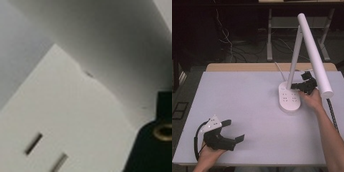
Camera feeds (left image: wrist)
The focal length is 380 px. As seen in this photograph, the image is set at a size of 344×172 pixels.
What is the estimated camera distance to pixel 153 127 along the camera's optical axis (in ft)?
0.229

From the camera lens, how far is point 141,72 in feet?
0.255

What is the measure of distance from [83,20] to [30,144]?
0.242 feet

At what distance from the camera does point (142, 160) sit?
6.2cm

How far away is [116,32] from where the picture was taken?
2.98 inches

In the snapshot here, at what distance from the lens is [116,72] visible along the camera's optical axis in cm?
8.9

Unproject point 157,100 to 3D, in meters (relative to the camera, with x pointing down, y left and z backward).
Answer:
(0.003, -0.016, -0.083)

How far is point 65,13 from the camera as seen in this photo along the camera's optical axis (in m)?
0.068

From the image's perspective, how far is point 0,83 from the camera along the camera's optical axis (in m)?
0.195

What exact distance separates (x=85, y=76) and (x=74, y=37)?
0.199 ft

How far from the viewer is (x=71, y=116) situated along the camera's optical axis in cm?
13.2

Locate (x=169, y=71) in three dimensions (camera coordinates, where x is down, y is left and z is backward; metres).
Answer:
(-0.003, -0.018, -0.080)

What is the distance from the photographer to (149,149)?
0.064m

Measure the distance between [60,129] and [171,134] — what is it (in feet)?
0.223

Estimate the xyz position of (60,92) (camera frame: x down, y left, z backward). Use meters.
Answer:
(0.002, 0.008, -0.138)
